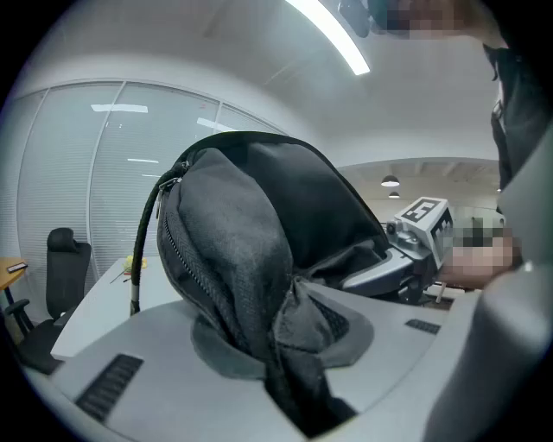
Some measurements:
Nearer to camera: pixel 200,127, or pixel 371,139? Pixel 200,127.
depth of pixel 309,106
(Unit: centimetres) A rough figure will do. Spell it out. Two hundred seven centimetres.
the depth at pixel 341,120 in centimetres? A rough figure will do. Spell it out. Two hundred five centimetres.
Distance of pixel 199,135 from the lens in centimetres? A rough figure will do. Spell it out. One hundred two centimetres.
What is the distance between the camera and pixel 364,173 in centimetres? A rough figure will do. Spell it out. Two hundred forty-three centimetres.
